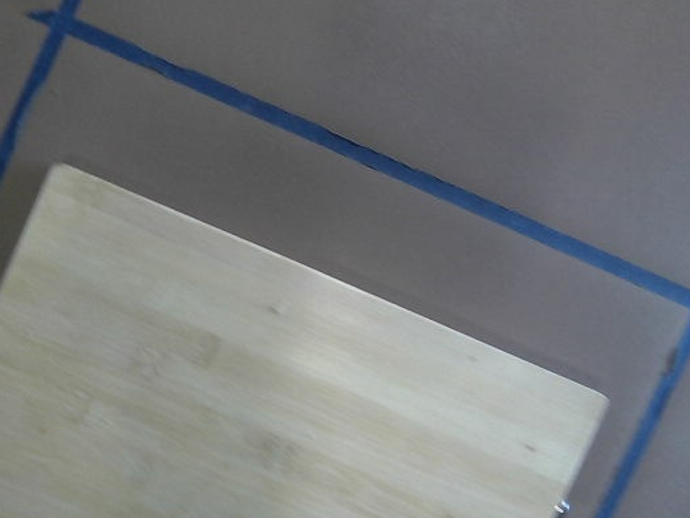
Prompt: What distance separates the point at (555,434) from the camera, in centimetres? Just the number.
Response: 34.0

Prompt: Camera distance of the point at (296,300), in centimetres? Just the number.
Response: 33.3

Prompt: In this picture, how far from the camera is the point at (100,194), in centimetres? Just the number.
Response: 32.8

